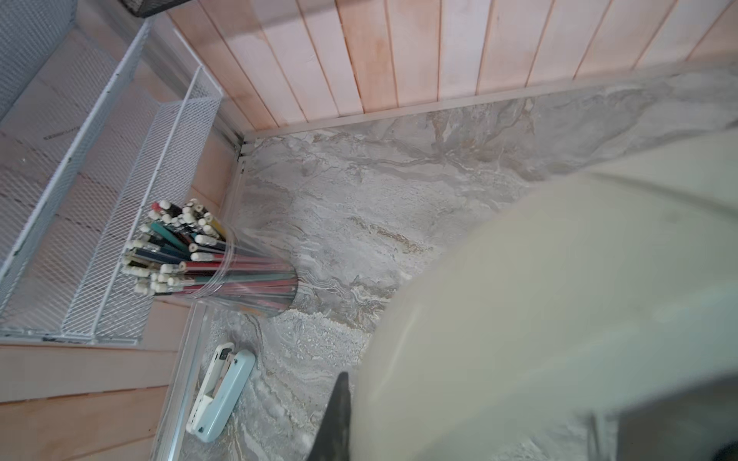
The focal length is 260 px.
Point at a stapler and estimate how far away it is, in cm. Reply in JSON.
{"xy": [221, 395], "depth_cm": 32.7}
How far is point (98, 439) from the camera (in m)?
0.339
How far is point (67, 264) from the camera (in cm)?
30.3
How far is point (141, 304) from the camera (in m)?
0.257
